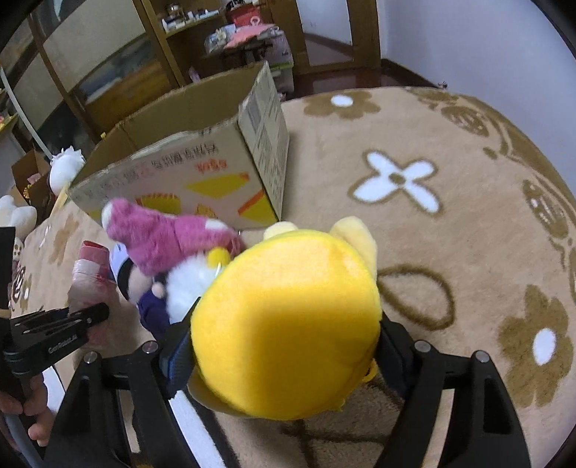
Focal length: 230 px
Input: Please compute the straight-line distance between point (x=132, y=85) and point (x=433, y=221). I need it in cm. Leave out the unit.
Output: 155.7
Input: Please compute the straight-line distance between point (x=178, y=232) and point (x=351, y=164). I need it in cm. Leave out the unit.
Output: 18.1
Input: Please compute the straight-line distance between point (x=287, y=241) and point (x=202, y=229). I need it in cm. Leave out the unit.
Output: 8.2
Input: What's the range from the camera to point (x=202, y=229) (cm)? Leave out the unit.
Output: 14.8
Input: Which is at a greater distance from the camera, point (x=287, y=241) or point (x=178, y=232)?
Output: point (x=178, y=232)
